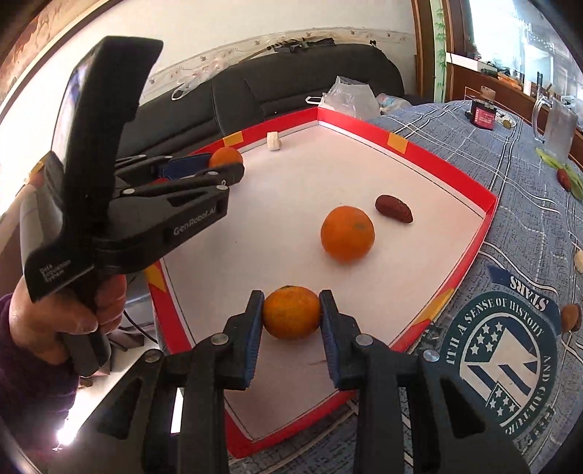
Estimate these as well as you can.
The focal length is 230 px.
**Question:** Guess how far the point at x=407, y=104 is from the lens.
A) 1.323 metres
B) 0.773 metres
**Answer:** B) 0.773 metres

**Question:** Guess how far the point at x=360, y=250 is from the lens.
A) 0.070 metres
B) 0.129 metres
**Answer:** B) 0.129 metres

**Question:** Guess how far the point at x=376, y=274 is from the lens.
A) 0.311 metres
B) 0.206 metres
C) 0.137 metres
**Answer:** C) 0.137 metres

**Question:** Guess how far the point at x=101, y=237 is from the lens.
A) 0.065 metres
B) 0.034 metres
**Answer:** A) 0.065 metres

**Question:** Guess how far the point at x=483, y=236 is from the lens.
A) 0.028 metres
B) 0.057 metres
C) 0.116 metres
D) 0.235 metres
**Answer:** C) 0.116 metres

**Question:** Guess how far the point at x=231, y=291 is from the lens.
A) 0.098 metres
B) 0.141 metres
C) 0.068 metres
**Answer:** B) 0.141 metres

